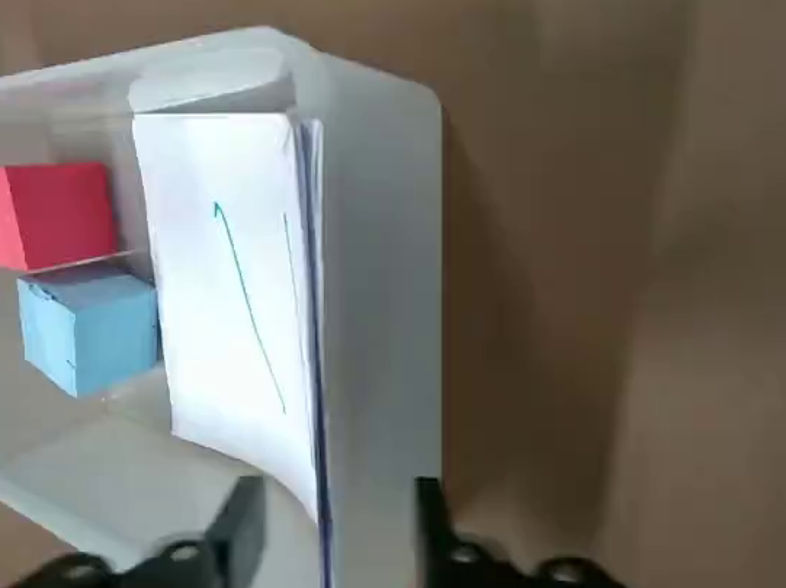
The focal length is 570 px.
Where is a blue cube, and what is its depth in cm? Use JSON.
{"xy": [87, 317], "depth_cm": 32.9}
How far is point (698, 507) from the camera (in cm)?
22.1
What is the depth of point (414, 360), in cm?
23.4
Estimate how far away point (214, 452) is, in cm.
38.3
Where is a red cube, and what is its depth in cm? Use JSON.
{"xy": [37, 218], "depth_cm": 33.2}
